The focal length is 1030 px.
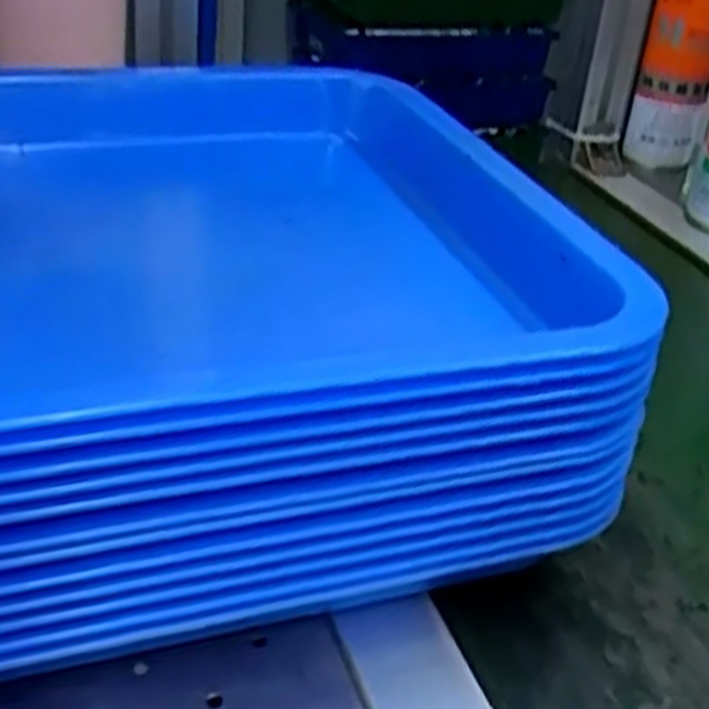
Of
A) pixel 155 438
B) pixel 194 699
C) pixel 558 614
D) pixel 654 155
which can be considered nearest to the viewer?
pixel 155 438

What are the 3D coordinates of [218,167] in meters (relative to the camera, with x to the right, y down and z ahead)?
(-0.071, -0.097, 0.532)

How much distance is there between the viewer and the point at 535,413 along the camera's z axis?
0.316 metres

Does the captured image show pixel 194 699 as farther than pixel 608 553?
No

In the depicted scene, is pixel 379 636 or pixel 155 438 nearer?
pixel 155 438

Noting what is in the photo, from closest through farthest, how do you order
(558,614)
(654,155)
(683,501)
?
(558,614)
(683,501)
(654,155)

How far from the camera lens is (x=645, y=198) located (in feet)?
2.445

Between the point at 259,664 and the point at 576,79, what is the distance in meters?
0.552

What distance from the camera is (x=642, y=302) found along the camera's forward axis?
1.087 feet

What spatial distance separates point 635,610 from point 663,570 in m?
0.027

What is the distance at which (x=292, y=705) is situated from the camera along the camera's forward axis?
326 millimetres

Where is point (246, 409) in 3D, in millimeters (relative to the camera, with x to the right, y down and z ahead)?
(-29, 15, 275)

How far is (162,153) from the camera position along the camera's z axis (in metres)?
0.513

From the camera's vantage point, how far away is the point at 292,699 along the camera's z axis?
32.8cm

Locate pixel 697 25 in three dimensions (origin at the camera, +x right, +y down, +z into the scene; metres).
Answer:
(0.251, -0.241, 0.742)

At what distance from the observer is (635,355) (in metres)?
0.321

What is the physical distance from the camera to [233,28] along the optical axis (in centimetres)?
158.9

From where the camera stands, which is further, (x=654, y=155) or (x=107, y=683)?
(x=654, y=155)

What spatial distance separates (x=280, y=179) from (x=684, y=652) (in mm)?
305

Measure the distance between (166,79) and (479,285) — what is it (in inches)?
8.69

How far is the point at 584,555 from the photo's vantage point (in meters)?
0.407

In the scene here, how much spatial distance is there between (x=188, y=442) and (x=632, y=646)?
188mm

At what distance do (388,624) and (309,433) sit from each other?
10.1 cm
